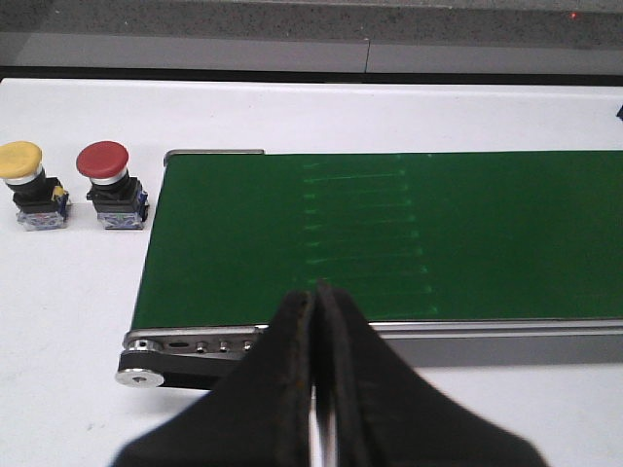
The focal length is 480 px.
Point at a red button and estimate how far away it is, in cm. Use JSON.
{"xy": [102, 160], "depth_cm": 36.8}
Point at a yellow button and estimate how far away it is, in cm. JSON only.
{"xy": [20, 156], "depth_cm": 36.8}
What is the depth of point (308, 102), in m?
0.534
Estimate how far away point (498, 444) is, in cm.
5.9
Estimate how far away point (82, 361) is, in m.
0.344
